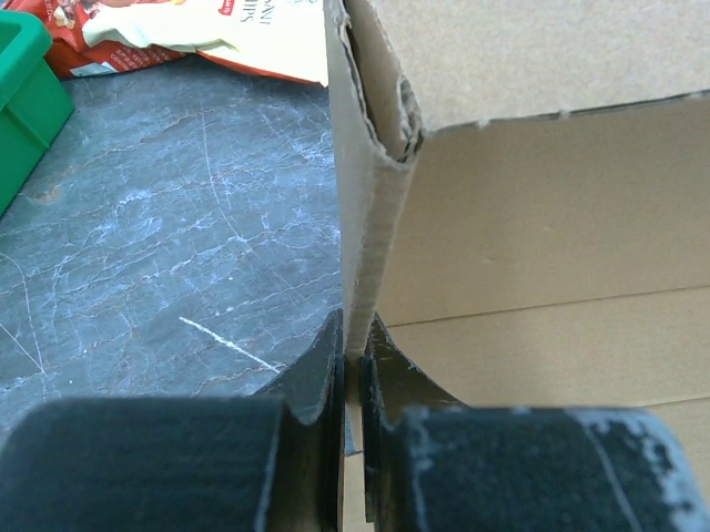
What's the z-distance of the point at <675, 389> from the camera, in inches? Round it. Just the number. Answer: 9
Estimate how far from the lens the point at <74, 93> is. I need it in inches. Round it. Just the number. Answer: 13
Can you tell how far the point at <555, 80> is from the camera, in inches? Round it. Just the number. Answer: 3
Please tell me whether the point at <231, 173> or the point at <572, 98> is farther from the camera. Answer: point at <231, 173>
